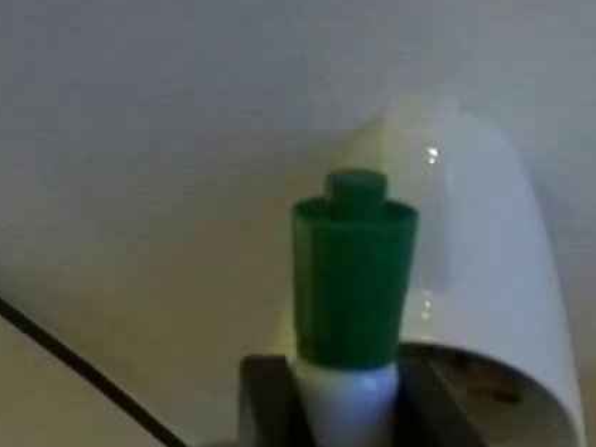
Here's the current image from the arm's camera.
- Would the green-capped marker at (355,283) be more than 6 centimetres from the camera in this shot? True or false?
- true
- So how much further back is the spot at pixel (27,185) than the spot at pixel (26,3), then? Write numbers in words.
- five centimetres
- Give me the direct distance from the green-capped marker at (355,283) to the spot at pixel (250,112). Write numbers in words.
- twenty centimetres
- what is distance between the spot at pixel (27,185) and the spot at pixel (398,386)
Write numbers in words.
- twenty-four centimetres
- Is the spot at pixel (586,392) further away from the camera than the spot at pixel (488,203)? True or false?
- true
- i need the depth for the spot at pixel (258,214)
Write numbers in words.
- thirty-seven centimetres
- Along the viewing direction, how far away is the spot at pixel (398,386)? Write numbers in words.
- sixteen centimetres
